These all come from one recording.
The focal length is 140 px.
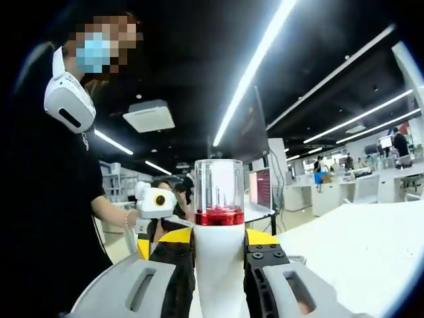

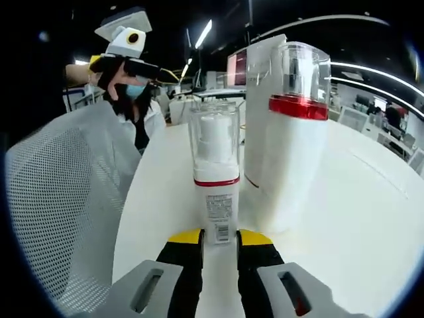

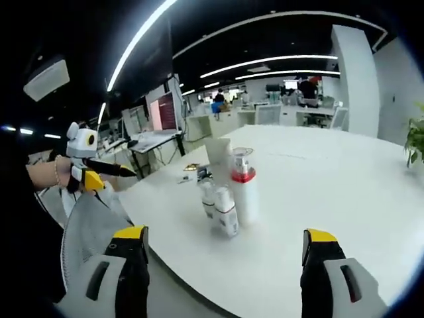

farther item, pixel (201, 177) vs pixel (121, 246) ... pixel (201, 177)
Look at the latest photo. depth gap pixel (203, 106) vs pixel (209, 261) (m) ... 3.13
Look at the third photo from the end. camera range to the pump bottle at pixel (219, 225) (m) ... 0.09
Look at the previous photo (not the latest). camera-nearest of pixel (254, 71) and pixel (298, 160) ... pixel (298, 160)
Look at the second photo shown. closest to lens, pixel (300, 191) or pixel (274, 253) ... pixel (274, 253)
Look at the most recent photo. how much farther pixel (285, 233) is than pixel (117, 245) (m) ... 0.17
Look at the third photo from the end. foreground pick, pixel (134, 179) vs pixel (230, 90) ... pixel (230, 90)
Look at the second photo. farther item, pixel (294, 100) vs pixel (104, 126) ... pixel (104, 126)
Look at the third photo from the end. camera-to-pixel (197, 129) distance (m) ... 3.93
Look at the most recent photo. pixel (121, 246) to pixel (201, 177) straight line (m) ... 0.45
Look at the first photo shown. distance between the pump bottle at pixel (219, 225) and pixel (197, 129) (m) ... 4.04
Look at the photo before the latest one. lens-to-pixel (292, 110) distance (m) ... 0.07
